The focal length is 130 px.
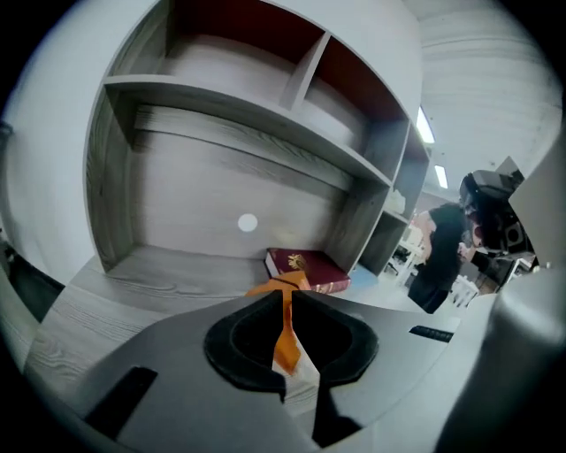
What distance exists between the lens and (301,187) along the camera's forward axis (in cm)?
35.1

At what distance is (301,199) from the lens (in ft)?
1.21

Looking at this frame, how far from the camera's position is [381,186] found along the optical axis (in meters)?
0.32

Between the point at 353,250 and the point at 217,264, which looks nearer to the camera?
the point at 217,264

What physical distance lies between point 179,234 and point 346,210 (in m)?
0.50

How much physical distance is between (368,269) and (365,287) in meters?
0.17

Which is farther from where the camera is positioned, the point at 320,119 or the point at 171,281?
the point at 320,119

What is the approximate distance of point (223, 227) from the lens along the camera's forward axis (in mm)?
320

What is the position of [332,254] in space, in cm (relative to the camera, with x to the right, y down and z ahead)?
(16.1, 10.0, 45.3)

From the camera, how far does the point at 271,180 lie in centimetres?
31.6

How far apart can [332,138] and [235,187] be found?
8.81 inches

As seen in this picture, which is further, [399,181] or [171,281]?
[399,181]

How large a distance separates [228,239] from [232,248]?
0.098 ft

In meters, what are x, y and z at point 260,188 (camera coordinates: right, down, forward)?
(-0.063, -0.090, 0.315)

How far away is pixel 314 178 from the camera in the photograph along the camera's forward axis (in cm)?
35.5

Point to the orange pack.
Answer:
(286,338)

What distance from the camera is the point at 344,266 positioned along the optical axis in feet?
1.30

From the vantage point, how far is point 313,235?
438 mm
